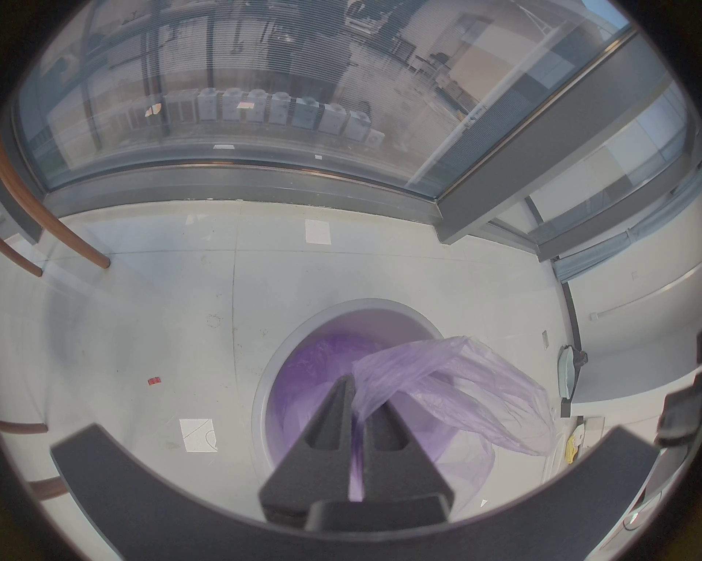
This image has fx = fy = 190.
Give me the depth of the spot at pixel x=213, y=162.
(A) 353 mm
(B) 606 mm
A
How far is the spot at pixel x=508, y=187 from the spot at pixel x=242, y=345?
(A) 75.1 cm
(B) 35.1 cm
A
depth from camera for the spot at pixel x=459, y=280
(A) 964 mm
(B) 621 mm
B
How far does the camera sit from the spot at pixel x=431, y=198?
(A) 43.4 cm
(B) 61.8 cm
B
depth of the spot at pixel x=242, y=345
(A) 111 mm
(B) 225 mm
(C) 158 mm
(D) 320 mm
D
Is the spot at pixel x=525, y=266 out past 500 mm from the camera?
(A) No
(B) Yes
B
